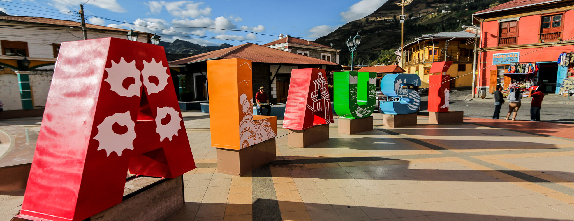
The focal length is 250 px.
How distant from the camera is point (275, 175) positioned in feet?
16.5

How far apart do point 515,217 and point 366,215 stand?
6.45 ft

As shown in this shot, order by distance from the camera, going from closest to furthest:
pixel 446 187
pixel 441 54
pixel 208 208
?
pixel 208 208 < pixel 446 187 < pixel 441 54

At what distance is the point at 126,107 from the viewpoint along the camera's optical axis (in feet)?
9.15

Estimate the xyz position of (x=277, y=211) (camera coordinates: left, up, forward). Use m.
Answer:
(0.14, -1.46, 3.60)

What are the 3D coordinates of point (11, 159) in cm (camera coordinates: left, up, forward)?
(484, -87, 443)

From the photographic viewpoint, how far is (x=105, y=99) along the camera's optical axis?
99.4 inches

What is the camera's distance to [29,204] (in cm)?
238

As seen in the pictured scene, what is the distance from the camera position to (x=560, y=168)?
5.25 m

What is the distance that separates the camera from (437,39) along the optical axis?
1326 inches

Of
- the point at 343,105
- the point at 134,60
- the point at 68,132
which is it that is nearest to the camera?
the point at 68,132

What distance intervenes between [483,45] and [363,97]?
73.4 ft

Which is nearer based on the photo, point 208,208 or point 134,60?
point 134,60

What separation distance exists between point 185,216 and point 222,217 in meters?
0.50

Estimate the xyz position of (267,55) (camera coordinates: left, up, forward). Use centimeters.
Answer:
(130, 364, 1653)

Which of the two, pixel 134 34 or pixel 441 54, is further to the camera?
pixel 441 54

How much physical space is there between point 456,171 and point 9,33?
27402 millimetres

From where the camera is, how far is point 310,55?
31.6 metres

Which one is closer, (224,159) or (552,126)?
(224,159)

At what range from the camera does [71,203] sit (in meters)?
2.26

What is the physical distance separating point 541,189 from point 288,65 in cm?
1312

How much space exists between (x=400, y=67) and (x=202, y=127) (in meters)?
22.0

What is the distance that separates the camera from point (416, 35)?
67688mm
